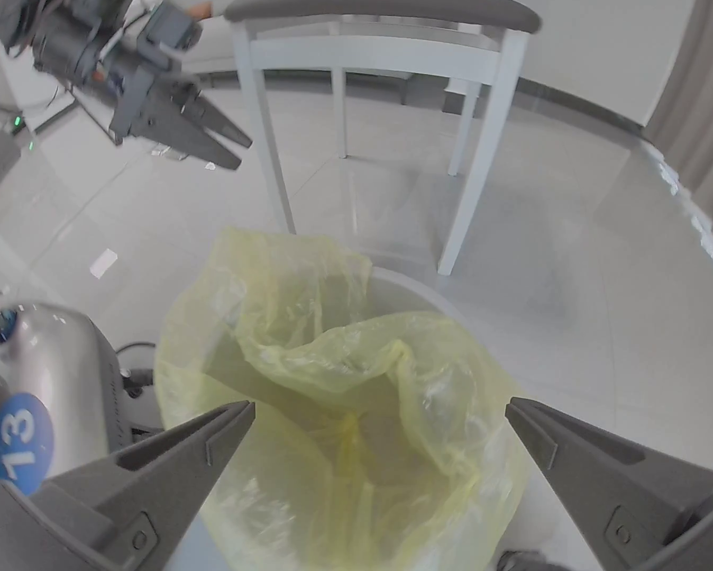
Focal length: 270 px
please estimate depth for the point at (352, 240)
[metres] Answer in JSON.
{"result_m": 0.606}
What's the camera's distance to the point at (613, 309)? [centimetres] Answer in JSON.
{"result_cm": 46.5}
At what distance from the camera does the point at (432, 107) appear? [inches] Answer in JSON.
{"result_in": 42.4}
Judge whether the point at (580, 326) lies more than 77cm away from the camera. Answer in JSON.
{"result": false}
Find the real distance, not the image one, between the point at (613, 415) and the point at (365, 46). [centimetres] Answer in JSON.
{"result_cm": 69.1}
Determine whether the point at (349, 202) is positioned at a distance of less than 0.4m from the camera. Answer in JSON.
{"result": false}
